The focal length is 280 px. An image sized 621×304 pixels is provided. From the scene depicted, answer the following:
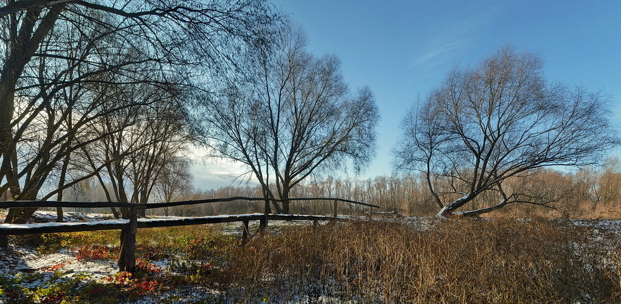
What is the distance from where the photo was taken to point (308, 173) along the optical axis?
1914cm

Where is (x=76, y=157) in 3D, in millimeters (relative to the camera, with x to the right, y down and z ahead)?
(-11875, 299, 14141)

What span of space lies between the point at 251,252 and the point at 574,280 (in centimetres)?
515

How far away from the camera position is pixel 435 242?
6.03 meters

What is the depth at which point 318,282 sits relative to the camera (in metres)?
4.67

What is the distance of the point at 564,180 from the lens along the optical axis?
120ft

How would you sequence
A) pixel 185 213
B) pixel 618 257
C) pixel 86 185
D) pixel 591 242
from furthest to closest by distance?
1. pixel 185 213
2. pixel 86 185
3. pixel 591 242
4. pixel 618 257

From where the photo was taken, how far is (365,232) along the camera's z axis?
732 centimetres

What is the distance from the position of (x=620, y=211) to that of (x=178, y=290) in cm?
3028

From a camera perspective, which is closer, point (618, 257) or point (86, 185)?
point (618, 257)

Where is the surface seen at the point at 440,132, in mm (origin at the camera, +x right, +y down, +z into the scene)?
(8592, -1292, 18438)

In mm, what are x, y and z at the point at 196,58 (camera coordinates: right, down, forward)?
(-1877, -1539, 4598)

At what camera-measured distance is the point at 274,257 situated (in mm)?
4902

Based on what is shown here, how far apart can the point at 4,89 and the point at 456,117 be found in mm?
19221

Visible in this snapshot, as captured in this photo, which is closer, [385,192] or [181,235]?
[181,235]

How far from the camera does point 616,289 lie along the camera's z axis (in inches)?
155

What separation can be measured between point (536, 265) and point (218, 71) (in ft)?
19.8

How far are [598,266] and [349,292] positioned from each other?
5.10 m

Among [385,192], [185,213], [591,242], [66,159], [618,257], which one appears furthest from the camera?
[385,192]

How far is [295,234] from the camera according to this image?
21.8 ft

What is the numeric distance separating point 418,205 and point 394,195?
2580cm

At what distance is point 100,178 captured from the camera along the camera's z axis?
15.8 metres

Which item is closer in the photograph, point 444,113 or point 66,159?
point 66,159
